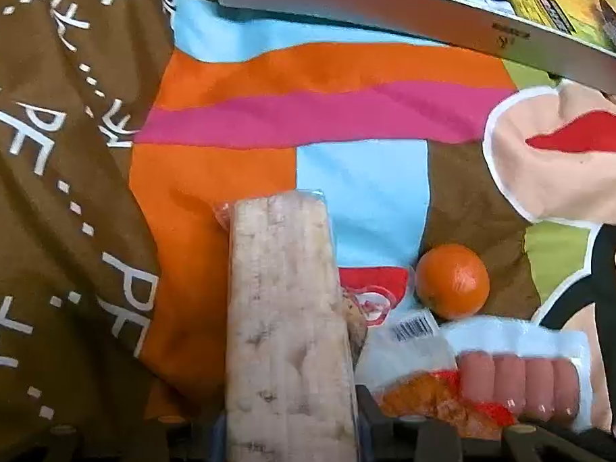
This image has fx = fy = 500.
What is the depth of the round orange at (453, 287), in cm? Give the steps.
Actual size ≈ 3.4 cm
Edges: (453, 244), (453, 320)
Apparent size = 320 - 244 = 76 px
Depth = focal length · actual size / apparent size = 500 · 3.4 / 76 = 22.4 cm
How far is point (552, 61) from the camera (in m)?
0.253
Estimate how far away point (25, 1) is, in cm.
17.5
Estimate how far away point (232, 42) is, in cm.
26.7
